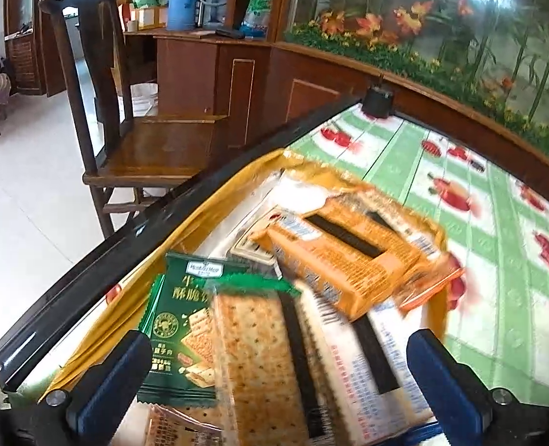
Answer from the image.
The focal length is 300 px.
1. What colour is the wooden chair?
Dark brown
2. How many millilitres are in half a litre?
500 millilitres
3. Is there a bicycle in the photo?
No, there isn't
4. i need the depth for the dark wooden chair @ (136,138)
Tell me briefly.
About 90.4 cm.
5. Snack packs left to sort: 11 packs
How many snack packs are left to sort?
There are 11 packs left to sort.
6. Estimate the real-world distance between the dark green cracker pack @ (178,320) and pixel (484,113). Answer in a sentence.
My estimate is 134.2 cm.
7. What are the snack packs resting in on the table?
A container with a golden-yellow rim
